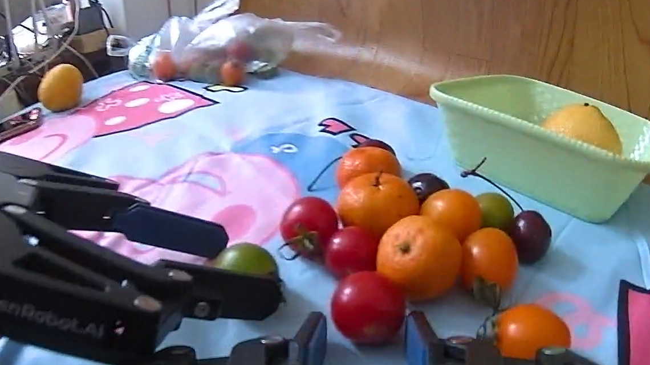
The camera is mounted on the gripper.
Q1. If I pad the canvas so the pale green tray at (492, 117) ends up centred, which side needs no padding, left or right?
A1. left

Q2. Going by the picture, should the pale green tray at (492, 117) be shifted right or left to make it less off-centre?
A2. left

